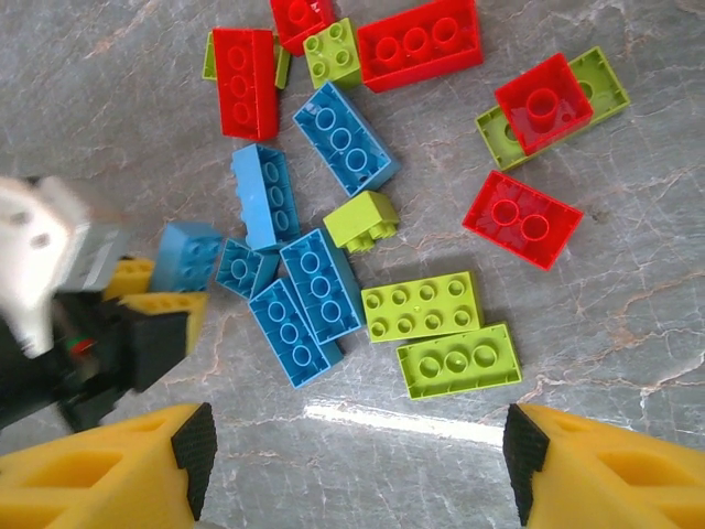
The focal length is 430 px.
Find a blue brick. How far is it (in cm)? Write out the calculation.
Location: (336, 129)
Endpoints: (310, 99), (380, 186)
Size in pixels = √((380 − 310)² + (186 − 99)²) = 112 px
Physical size ≈ 6.7 cm
Depth = focal length × physical size / size in pixels = 430 × 6.7 / 112 = 25.7 cm
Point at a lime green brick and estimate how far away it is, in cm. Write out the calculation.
Location: (476, 358)
Endpoints: (405, 376), (514, 351)
Size in pixels = √((514 − 405)² + (376 − 351)²) = 112 px
Physical size ≈ 6.3 cm
Depth = focal length × physical size / size in pixels = 430 × 6.3 / 112 = 24.2 cm
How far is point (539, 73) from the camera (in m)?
0.19
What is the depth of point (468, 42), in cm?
22.1
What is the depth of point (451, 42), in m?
0.22
